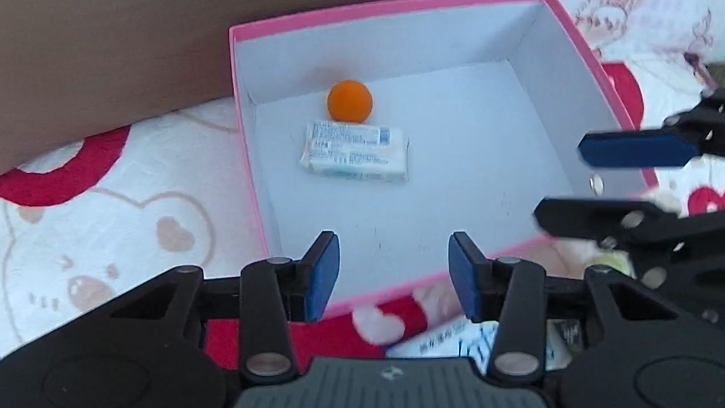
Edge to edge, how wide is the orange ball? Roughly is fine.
4 cm.
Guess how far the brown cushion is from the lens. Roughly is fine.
24 cm.
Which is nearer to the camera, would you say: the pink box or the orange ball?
The orange ball.
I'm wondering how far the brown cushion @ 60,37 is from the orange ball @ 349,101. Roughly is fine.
25 cm.
